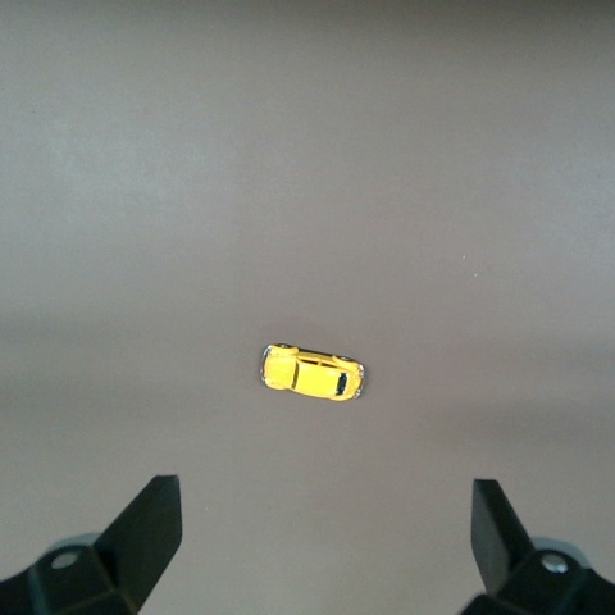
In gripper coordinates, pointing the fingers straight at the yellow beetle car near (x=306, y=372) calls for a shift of 5 cm to the left and 5 cm down.
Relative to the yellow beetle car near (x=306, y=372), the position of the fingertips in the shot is lower.
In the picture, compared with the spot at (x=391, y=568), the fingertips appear higher.
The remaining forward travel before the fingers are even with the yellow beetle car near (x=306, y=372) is 35 cm.
